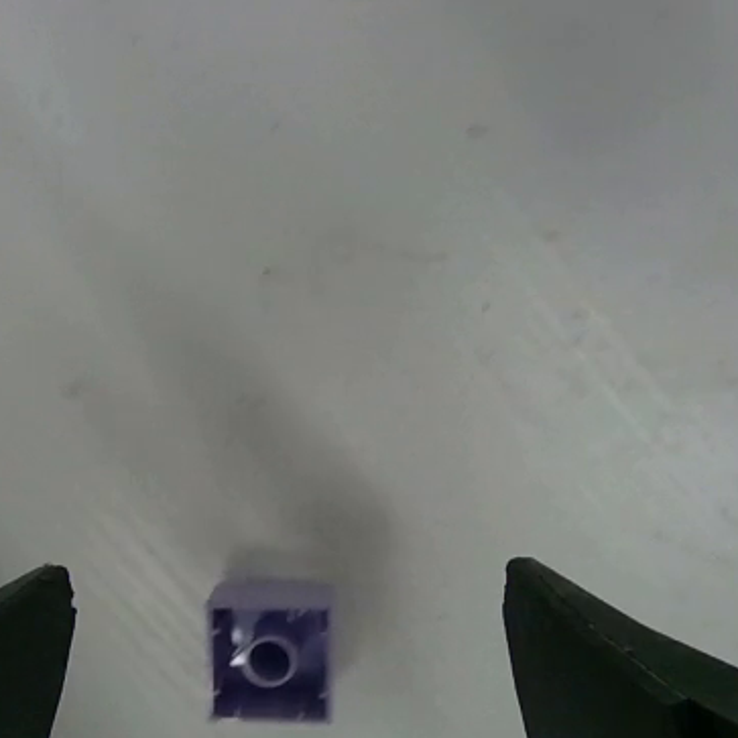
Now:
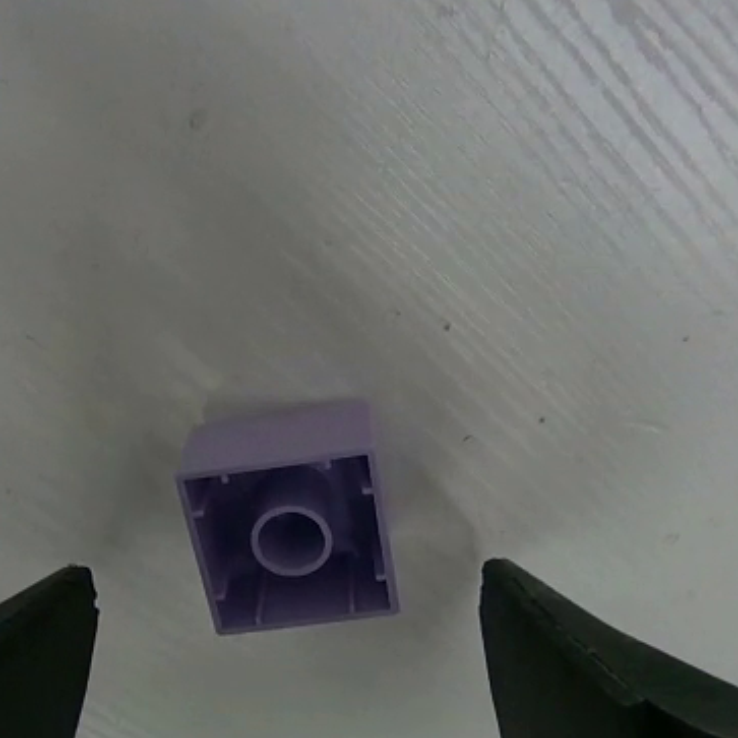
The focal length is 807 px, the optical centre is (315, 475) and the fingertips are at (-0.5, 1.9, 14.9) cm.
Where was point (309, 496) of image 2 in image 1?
[285, 633]
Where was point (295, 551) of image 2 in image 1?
[270, 670]
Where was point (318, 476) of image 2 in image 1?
[293, 622]
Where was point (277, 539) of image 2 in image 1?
[259, 660]
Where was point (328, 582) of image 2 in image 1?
[287, 695]
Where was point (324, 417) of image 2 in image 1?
[305, 587]
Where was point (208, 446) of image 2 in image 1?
[226, 591]
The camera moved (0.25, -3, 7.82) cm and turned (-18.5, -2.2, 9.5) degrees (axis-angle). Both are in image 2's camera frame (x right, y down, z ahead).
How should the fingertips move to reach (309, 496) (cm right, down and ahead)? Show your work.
Same point in image 1: (285, 633)
Lens distortion: small
Corrected for the turn = (285, 633) rotated by (18.5, 2.2, -9.5) degrees = (321, 371)
Parallax in y = 371 - 496 = -125 px
Pixels from centre = 371 - 475 = -104 px
Depth = (focal length * move down - pixels from centre * move ahead) / parallax = (807 * (-3) - (-104) * 7.82) / (-125) = (-2421 - (-813.28)) / (-125) = -1607.72 / (-125) = 12.9 cm
Right of the camera = (x - centre x) * depth / focal length = (309 - 315) * 12.9 / 807 = -0.1 cm
Down from the camera = (y - centre y) * depth / focal length = (496 - 475) * 12.9 / 807 = 0.3 cm
Offset = (right, down, depth) - fingertips = (-0.1, 0.3, 12.9) - (-0.5, 1.9, 14.9) = (0.4, -1.6, -2.0) cm
Is that point where the fingertips would close? no
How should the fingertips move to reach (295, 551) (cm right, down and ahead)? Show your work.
Same point in image 1: (270, 670)
Lens distortion: small
Corrected for the turn = (270, 670) rotated by (18.5, 2.2, -9.5) degrees = (312, 409)
Parallax in y = 409 - 551 = -142 px
Pixels from centre = 409 - 475 = -66 px
Depth = (focal length * move down - pixels from centre * move ahead) / parallax = (807 * (-3) - (-66) * 7.82) / (-142) = (-2421 - (-516.12)) / (-142) = -1904.88 / (-142) = 13.4 cm
Right of the camera = (x - centre x) * depth / focal length = (295 - 315) * 13.4 / 807 = -0.3 cm
Down from the camera = (y - centre y) * depth / focal length = (551 - 475) * 13.4 / 807 = 1.3 cm
Offset = (right, down, depth) - fingertips = (-0.3, 1.3, 13.4) - (-0.5, 1.9, 14.9) = (0.2, -0.6, -1.5) cm
Is that point where the fingertips would close? maybe
